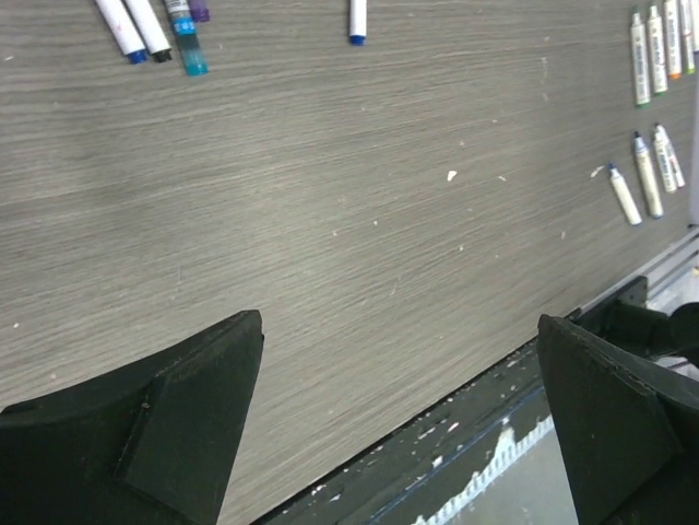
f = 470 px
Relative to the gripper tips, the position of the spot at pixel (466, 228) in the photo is higher.
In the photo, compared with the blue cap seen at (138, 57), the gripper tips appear lower.
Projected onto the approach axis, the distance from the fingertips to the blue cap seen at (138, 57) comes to 13.7 cm.
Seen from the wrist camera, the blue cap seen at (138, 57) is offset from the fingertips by 12.5 cm left.
